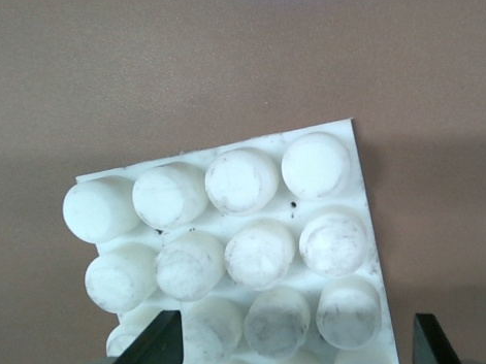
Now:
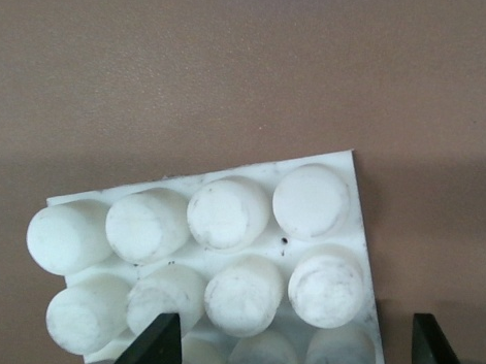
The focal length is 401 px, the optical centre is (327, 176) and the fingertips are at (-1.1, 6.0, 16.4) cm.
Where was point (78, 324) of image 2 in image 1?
[114, 285]
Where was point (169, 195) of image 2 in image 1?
[187, 167]
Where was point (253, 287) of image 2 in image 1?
[267, 245]
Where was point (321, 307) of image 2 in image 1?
[329, 259]
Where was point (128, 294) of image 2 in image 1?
[156, 257]
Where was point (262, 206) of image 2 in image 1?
[272, 173]
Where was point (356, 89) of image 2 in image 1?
[352, 62]
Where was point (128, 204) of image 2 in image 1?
[152, 176]
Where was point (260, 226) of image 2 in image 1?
[271, 190]
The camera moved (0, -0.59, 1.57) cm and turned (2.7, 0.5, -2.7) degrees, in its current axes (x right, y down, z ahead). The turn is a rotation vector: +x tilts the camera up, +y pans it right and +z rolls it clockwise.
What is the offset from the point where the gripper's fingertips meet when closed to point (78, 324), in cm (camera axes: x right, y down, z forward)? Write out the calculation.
Same point in image 1: (114, 285)
Lens distortion: small
Corrected for the turn = (114, 285) rotated by (-2.7, -0.5, 2.7) degrees = (101, 296)
Shift in y = 296 − 324 = -28 px
Pixels from centre = 296 − 176 = 120 px
Depth = (focal length × move down − pixels from centre × move ahead) ÷ shift = (401 × (-0.59) − 120 × 1.57) ÷ (-28) = (-236.59 − 188.4) ÷ (-28) = -424.99 ÷ (-28) = 15.2 cm
Right of the camera ≈ -9.6 cm
Down from the camera ≈ 5.7 cm
From the fingertips = (right, down, depth) − fingertips = (-9.6, 5.7, 15.2) − (-1.1, 6.0, 16.4) = (-8.5, -0.3, -1.2) cm
Between the fingers? no
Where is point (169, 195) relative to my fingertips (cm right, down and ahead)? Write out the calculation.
Same point in image 1: (187, 167)
Lens distortion: small
Corrected for the turn = (187, 167) rotated by (-2.7, -0.5, 2.7) degrees = (183, 179)
Shift in y = 179 − 195 = -16 px
Pixels from centre = 179 − 176 = 3 px
Depth = (focal length × move down − pixels from centre × move ahead) ÷ shift = (401 × (-0.59) − 3 × 1.57) ÷ (-16) = (-236.59 − 4.71) ÷ (-16) = -241.3 ÷ (-16) = 15.1 cm
Right of the camera = (x − centre x) × depth ÷ focal length = (169 − 327) × 15.1 ÷ 401 = -5.9 cm
Down from the camera = (y − centre y) × depth ÷ focal length = (195 − 176) × 15.1 ÷ 401 = 0.7 cm
From the fingertips = (right, down, depth) − fingertips = (-5.9, 0.7, 15.1) − (-1.1, 6.0, 16.4) = (-4.8, -5.3, -1.3) cm
Between the fingers? no
